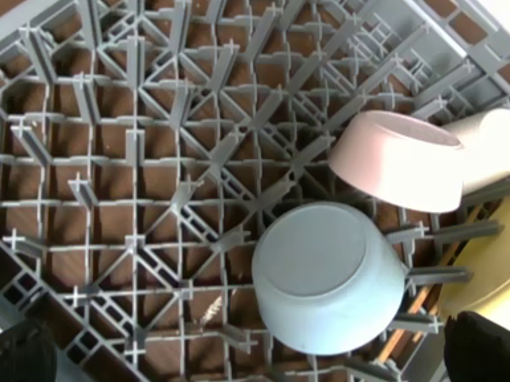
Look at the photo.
Query: Compared with panning left, does panning the camera right carry more or less chance of the cream cup blocking the middle of the view?
Result: More
Query: Which side edge of the image, right or left, would the cream cup reach first if pushed sideways along the shortest route out?
Result: Right
